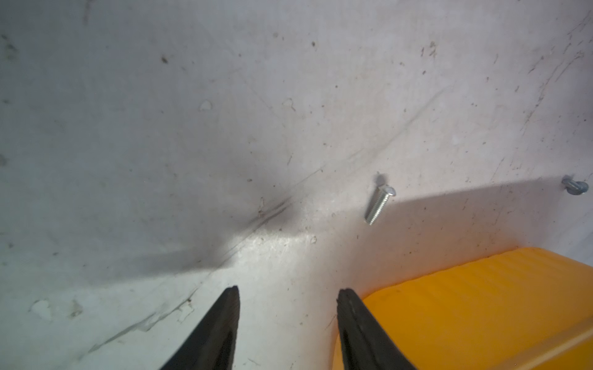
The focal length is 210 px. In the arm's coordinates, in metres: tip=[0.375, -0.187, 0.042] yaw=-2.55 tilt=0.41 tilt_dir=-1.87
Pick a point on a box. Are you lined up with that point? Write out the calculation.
Box: pixel (481, 304)
Where the gripper would land: (278, 269)
Offset right in the image ≈ 0.123 m
Offset up in the image ≈ -0.030 m
Image right, in the arm's axes = (cos(yaw), sin(yaw)) = (cos(-2.55), sin(-2.55)) = (-0.830, -0.558)
Image up, in the arm's axes = (-sin(yaw), cos(yaw)) = (0.558, -0.830)
Move = offset right × image right + offset up × image up = 0.123 × (-0.830, -0.558) + (-0.030) × (0.558, -0.830) = (-0.119, -0.044) m
New position = tip + move = (0.375, -0.187) + (-0.119, -0.044) = (0.256, -0.231) m
Length of the move = √((-0.119)² + (-0.044)²) = 0.127 m
Lined up (within 0.02 m)? 0.127 ≥ 0.02, so no
